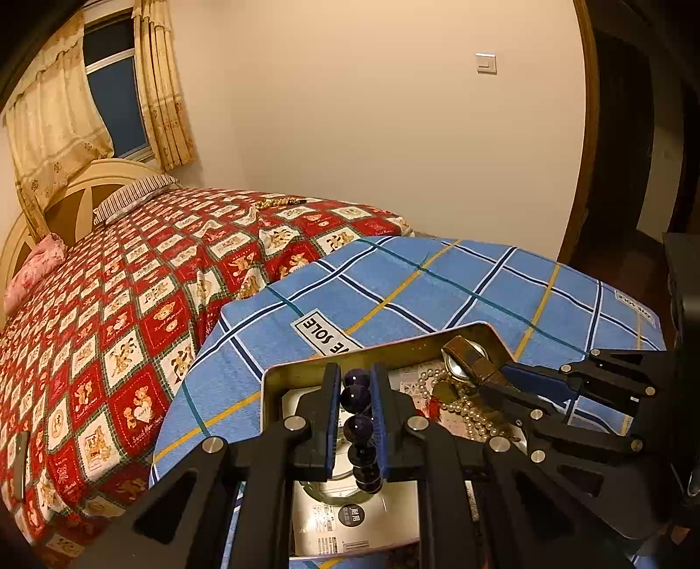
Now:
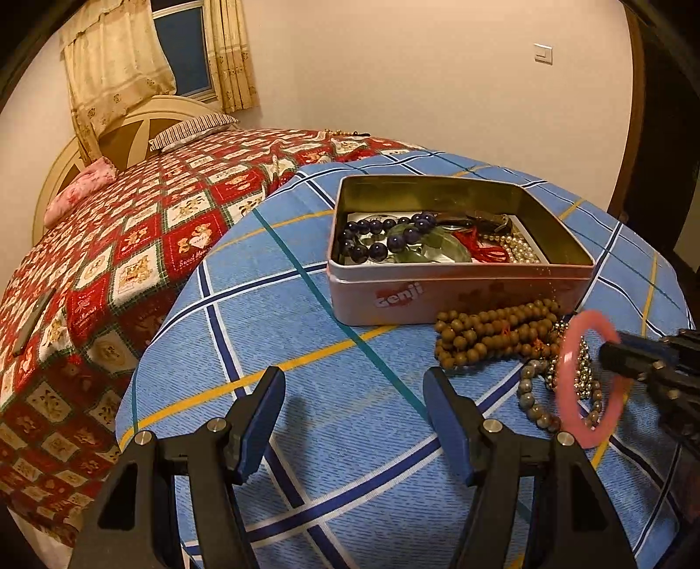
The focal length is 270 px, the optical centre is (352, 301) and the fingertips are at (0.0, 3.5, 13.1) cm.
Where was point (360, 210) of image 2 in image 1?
[295, 386]
